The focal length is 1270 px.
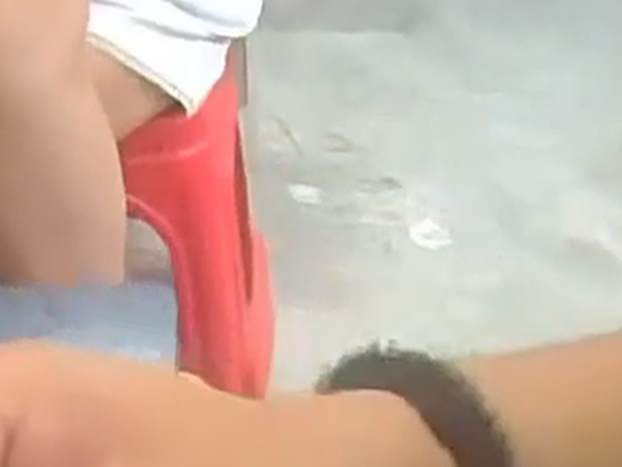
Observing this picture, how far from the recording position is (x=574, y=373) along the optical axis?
30.0 cm

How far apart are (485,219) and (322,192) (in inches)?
8.55

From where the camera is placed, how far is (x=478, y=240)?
1698mm

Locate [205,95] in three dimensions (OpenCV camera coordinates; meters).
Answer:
(-0.093, -0.122, 1.110)

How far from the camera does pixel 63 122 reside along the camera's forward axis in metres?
0.955

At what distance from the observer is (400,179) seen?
1.704 meters

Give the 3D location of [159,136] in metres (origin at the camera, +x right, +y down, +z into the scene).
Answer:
(-0.134, -0.085, 1.110)

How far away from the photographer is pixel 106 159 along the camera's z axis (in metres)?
0.994

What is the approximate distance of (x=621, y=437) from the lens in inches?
11.68

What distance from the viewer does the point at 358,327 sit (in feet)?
5.480

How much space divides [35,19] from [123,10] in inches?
4.42

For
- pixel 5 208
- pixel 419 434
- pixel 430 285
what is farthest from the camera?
pixel 430 285

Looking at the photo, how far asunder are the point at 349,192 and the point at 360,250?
3.04 inches

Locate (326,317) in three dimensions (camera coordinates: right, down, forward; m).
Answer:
(0.019, 0.104, 1.608)

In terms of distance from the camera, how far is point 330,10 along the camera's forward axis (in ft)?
6.259

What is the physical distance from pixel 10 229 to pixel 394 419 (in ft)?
2.506

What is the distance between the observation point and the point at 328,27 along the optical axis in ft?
6.288

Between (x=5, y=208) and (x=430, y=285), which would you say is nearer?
(x=5, y=208)

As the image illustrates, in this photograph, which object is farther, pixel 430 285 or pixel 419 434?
pixel 430 285

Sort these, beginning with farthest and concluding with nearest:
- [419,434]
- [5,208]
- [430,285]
[430,285], [5,208], [419,434]

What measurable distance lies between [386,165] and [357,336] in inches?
9.10

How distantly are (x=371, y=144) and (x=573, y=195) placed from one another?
0.271m
